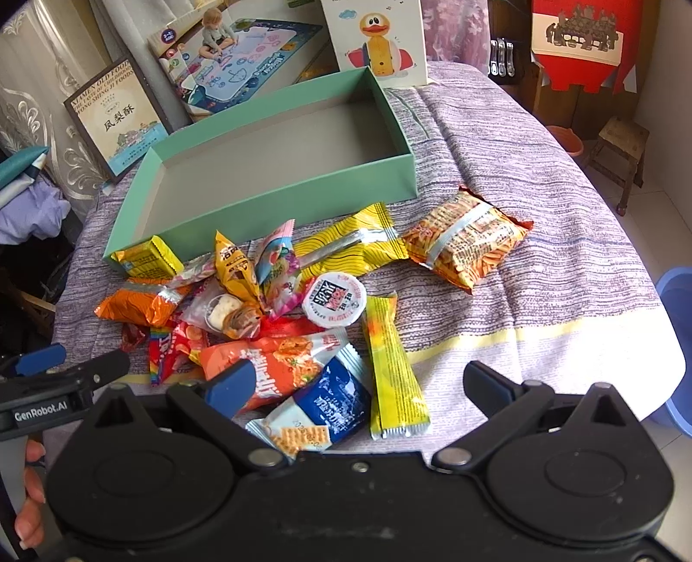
The spot at pixel x=554, y=435 vs the spot at pixel x=400, y=250: is the first one farther from the camera?
a) No b) Yes
-> a) No
The spot at pixel x=400, y=441 vs the spot at pixel x=382, y=58: is the first one farther from the camera?
a) No b) Yes
-> a) No
The spot at pixel x=570, y=373 vs the spot at pixel x=479, y=104: is the first one farther from the camera?
a) No b) Yes
-> a) No
What's the depth of the spot at pixel x=482, y=33 in this frame?
a) 295.7 cm b) 160.1 cm c) 47.0 cm d) 86.7 cm
-> c) 47.0 cm
What's the 3D distance the spot at pixel x=554, y=435 to the spot at pixel x=482, y=33?
a) 35.8 cm b) 18.0 cm c) 71.6 cm
-> c) 71.6 cm
